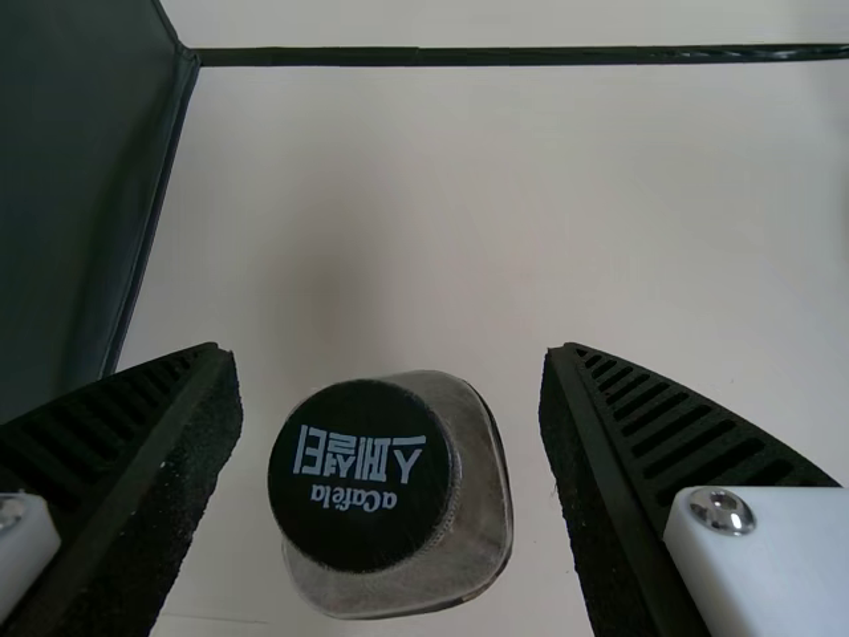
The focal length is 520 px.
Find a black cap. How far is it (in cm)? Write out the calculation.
Location: (361, 457)
Opposite edges: (360, 381), (360, 571)
Size in the image = 571 − 381 = 190 px
Physical size ≈ 3.6 cm
Distance from the camera = focal length × physical size / size in the image = 520 × 3.6 / 190 = 9.9 cm
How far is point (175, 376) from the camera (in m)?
0.10
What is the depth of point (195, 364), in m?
0.11
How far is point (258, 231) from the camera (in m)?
0.31
